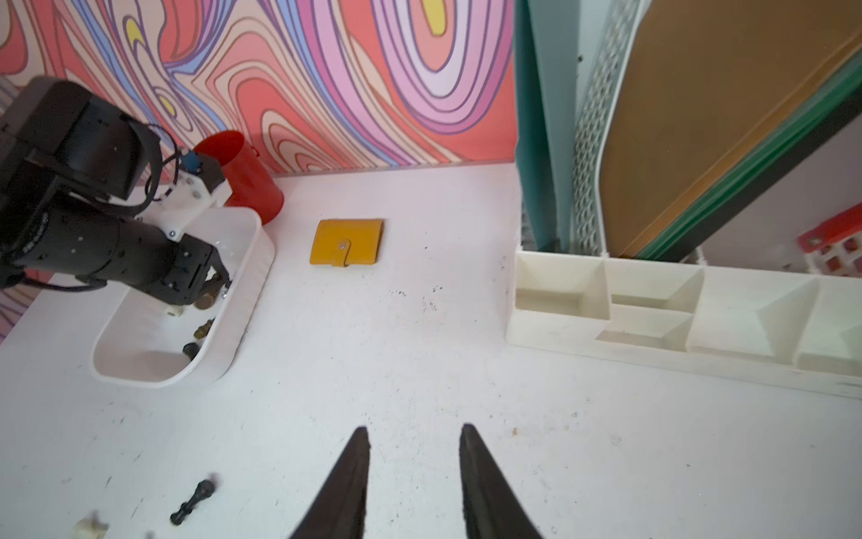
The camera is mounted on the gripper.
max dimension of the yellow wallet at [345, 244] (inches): 4.1
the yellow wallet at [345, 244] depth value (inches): 17.9
